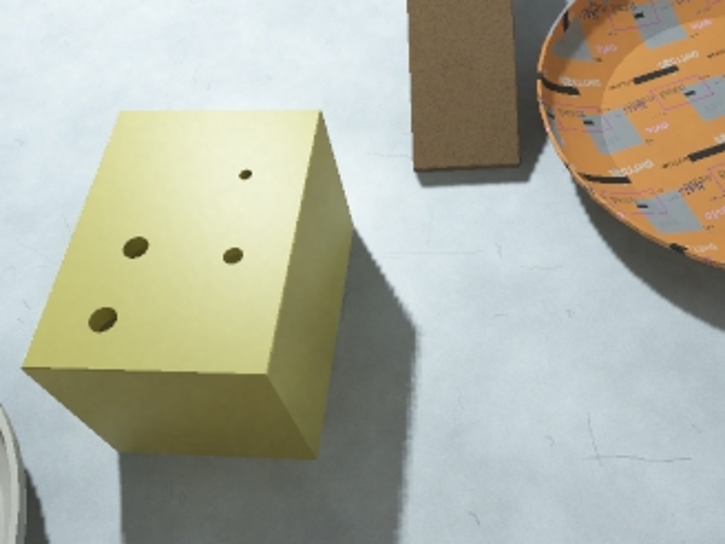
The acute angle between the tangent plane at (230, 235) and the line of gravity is 90 degrees.
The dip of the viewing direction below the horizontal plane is 56 degrees.
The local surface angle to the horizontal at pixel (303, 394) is 90 degrees.
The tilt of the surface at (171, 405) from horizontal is 90 degrees.
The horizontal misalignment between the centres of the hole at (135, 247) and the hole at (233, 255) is 3 centimetres.
